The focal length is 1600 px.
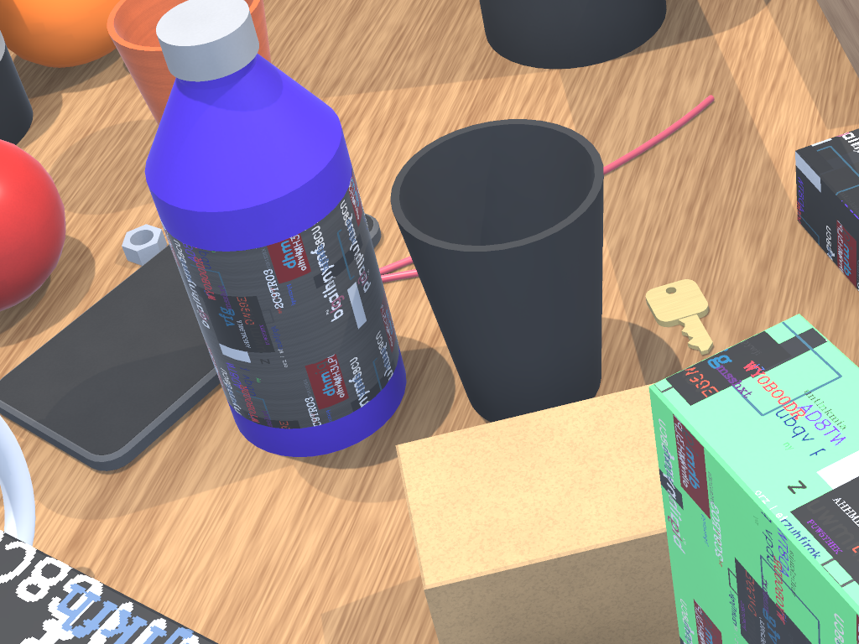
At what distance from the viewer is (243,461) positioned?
1.926 feet

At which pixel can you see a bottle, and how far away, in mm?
(271, 240), 517 mm

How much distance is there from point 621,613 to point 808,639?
6.35 inches

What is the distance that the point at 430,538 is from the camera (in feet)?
1.51

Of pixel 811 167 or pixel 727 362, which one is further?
pixel 811 167

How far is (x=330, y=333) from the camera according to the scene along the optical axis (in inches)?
21.62

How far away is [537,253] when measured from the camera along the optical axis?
508 mm

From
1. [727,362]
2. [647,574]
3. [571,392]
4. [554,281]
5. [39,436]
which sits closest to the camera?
[727,362]

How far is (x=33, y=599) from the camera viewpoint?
0.26m

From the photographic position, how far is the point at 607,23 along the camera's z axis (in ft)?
2.39

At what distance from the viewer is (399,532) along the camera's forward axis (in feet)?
1.80

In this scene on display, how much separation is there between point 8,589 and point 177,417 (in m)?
0.35

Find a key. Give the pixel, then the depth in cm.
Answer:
[682,311], 60.0 cm

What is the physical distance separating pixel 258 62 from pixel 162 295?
0.562ft

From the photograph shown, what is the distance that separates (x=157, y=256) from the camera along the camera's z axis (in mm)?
676

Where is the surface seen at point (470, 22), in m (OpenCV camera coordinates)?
(0.020, -0.148, 0.787)

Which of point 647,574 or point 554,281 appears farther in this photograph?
point 554,281

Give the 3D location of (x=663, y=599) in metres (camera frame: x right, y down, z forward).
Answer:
(0.068, 0.081, 0.467)

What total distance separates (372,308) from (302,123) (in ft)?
0.26
